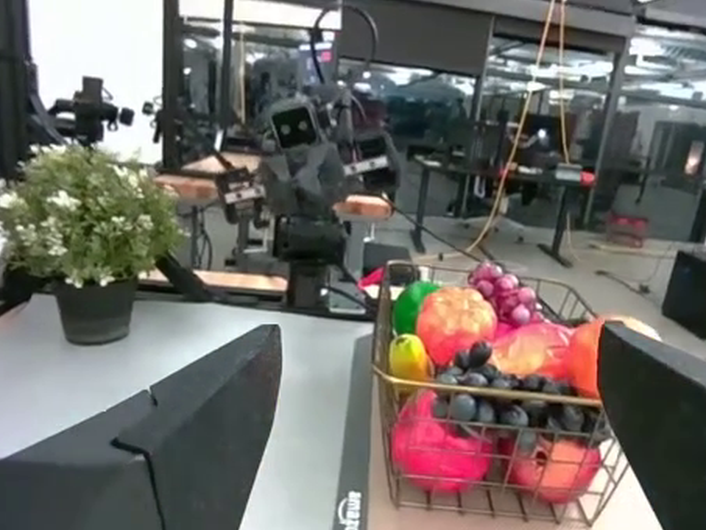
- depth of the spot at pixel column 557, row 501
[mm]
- 379 mm.
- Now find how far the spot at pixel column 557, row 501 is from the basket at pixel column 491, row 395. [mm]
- 129 mm.
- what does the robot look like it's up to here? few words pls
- Probably handling items on the tabletop
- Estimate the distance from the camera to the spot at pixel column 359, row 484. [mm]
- 411 mm.
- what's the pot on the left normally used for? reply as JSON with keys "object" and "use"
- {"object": "pot", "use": "holding a plant"}
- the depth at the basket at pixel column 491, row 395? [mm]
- 327 mm.
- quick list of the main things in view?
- wire basket of fruit, potted plant, gripper fingers, robot arm, tables, glass walls
